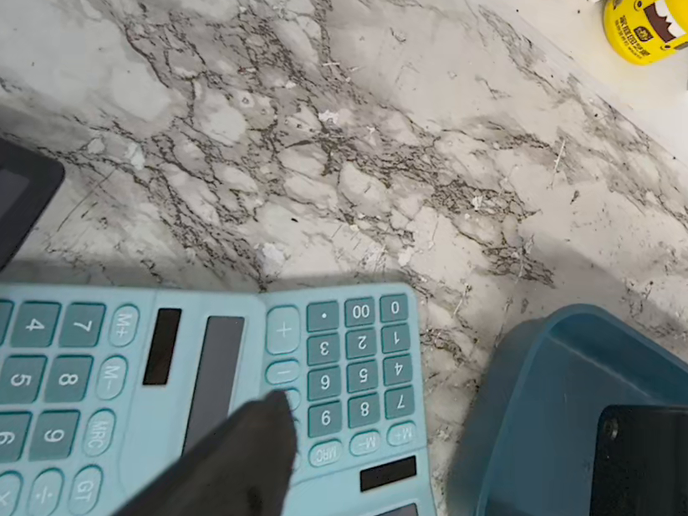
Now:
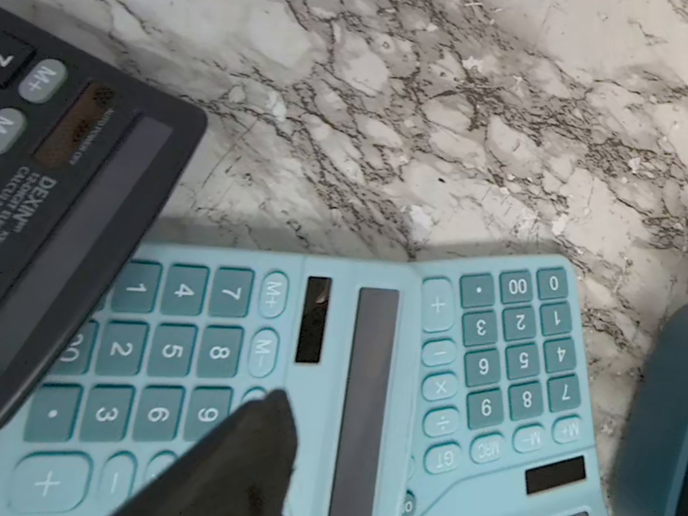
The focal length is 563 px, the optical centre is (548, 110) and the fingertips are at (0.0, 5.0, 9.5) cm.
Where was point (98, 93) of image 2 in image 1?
out of view
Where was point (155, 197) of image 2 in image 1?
[9, 242]
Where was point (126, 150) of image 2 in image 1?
out of view
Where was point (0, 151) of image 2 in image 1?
out of view
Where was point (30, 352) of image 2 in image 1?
out of view
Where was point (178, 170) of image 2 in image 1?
[34, 217]
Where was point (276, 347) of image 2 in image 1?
[124, 372]
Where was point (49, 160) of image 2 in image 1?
out of view
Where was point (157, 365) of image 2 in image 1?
[4, 393]
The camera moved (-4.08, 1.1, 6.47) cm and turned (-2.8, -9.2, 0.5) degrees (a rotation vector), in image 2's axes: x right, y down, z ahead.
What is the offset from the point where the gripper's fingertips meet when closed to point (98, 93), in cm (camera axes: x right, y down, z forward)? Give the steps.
Same point in image 1: out of view, so can't triangulate
Depth ≈ 22.3 cm
Right of the camera = (x − centre x) × depth / focal length = (98 − 548) × 22.3 / 563 = -17.8 cm
Down from the camera = (y − centre y) × depth / focal length = (93 − 110) × 22.3 / 563 = -0.7 cm
From the fingertips = (right, down, depth) − fingertips = (-17.8, -0.7, 22.3) − (0.0, 5.0, 9.5) = (-17.8, -5.7, 12.8) cm
If I closed now, would that point be between the fingertips? no
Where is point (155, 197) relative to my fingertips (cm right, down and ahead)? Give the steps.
Same point in image 1: (9, 242)
Lens distortion: small, but non-square pixels can throw off triangulation
Depth ≈ 21.4 cm
Right of the camera ≈ -15.0 cm
Down from the camera ≈ 3.1 cm
From the fingertips = (right, down, depth) − fingertips = (-15.0, 3.1, 21.4) − (0.0, 5.0, 9.5) = (-15.0, -1.9, 11.9) cm
If I closed now, would that point be between the fingertips? no
